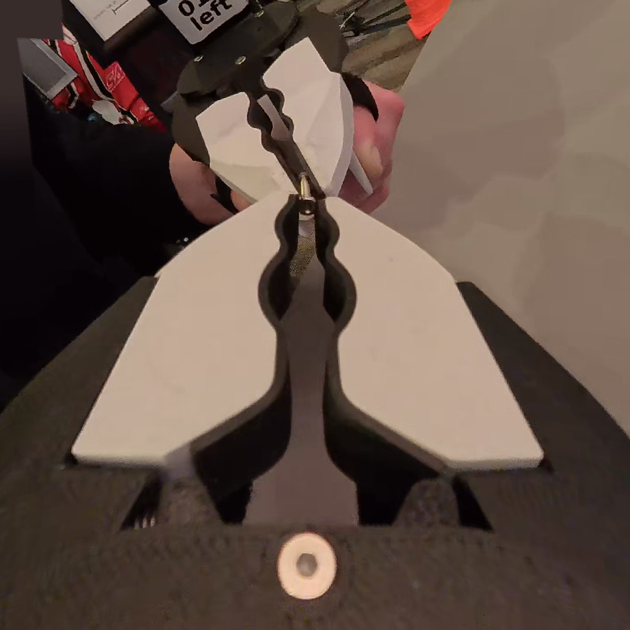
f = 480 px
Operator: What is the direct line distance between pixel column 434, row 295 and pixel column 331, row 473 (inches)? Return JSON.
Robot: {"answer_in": 7.4}
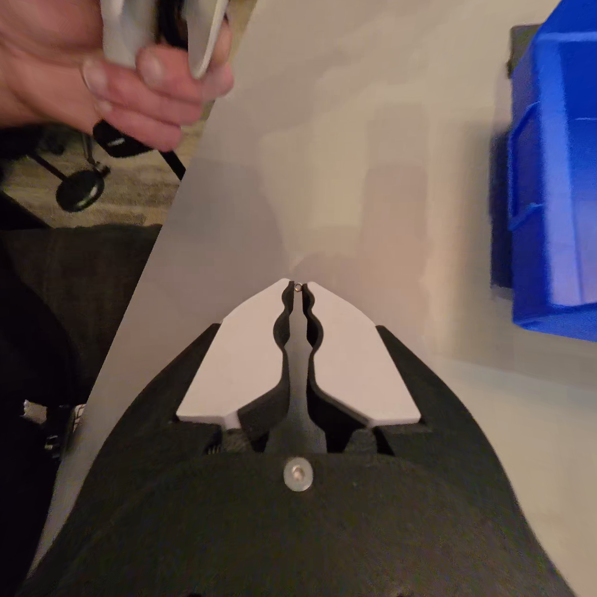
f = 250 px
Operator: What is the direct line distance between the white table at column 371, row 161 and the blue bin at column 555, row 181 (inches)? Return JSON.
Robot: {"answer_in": 5.1}
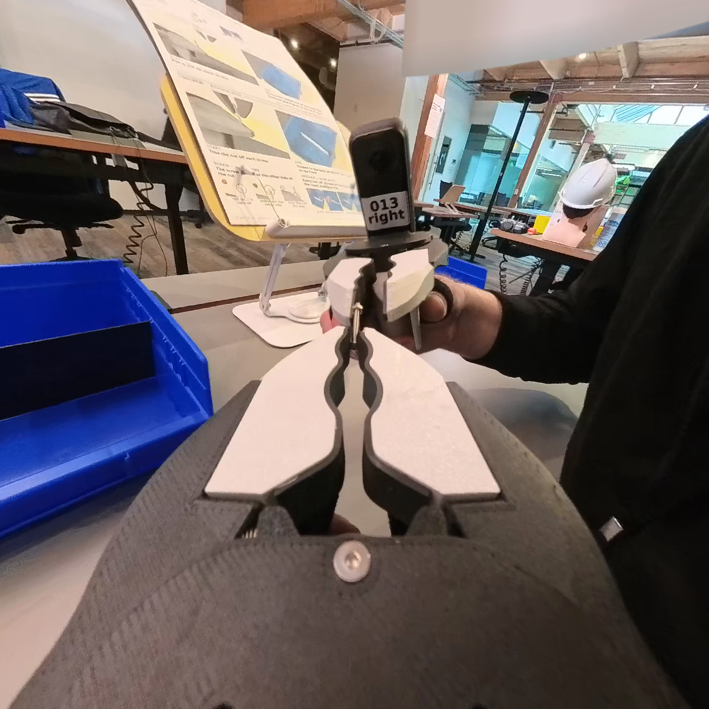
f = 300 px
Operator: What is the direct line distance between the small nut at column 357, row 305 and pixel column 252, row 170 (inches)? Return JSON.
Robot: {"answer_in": 14.1}
